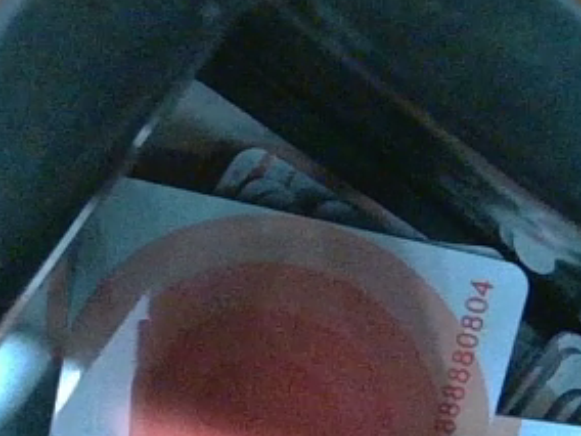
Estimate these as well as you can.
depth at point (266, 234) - 9.8 centimetres
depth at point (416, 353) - 10.0 centimetres
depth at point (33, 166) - 3.9 centimetres
